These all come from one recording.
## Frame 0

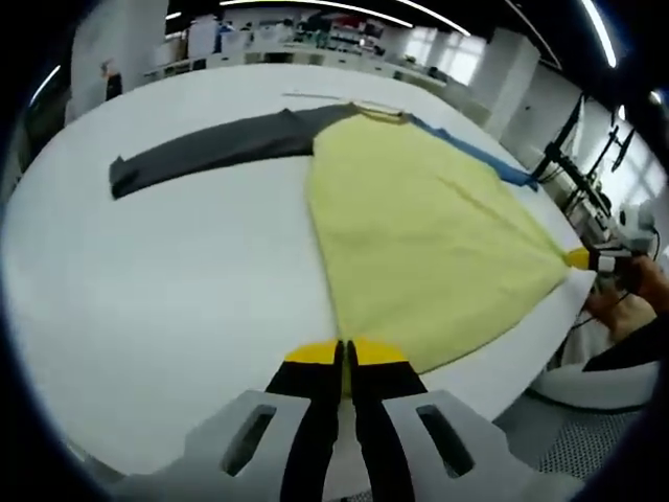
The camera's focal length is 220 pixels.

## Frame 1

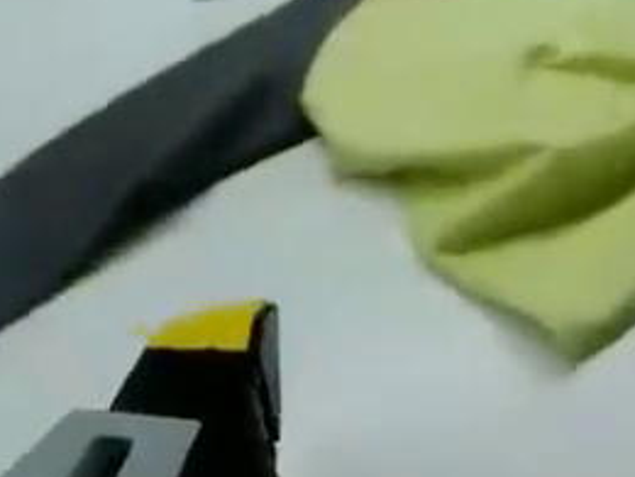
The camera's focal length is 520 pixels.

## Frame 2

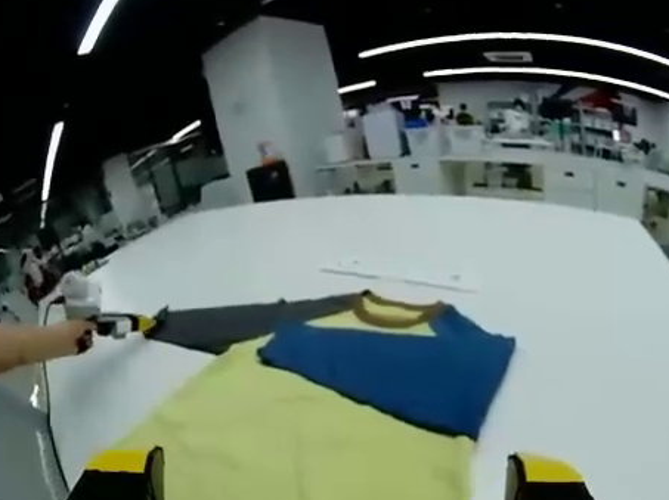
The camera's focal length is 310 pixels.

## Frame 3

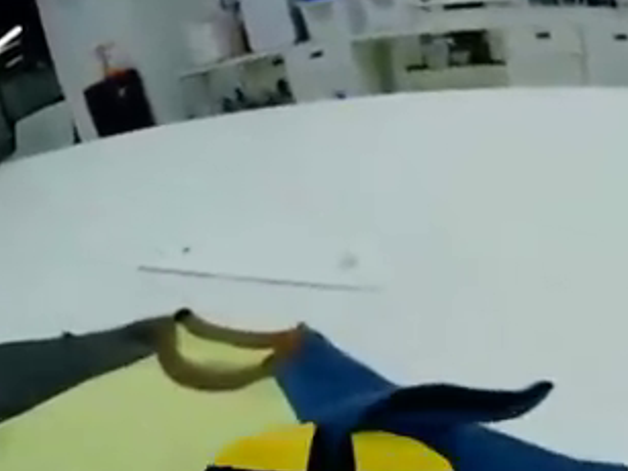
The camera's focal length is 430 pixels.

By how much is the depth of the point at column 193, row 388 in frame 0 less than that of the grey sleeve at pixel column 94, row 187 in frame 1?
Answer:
6.4 inches
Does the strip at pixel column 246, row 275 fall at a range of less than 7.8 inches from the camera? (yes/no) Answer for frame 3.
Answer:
no
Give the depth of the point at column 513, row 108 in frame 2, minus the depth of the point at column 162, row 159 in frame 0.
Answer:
185.6 inches
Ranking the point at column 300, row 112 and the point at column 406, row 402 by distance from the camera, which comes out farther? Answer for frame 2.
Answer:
the point at column 300, row 112
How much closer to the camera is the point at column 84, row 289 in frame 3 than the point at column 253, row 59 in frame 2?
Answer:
86.4 inches
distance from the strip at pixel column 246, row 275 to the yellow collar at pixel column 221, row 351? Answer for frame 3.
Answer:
4.1 inches
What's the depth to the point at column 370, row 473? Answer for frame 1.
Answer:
5.7 inches
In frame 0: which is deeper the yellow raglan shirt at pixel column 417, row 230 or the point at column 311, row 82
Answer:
the point at column 311, row 82
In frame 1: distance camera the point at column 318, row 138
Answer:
10.1 inches
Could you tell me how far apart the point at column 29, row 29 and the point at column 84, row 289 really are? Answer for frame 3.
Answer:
158.5 inches
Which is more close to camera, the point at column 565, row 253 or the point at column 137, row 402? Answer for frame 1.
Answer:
the point at column 137, row 402
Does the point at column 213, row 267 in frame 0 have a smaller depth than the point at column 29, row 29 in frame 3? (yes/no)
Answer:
yes
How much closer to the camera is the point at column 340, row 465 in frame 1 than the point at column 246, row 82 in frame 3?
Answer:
115.8 inches
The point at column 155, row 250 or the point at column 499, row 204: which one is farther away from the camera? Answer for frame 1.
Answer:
the point at column 155, row 250
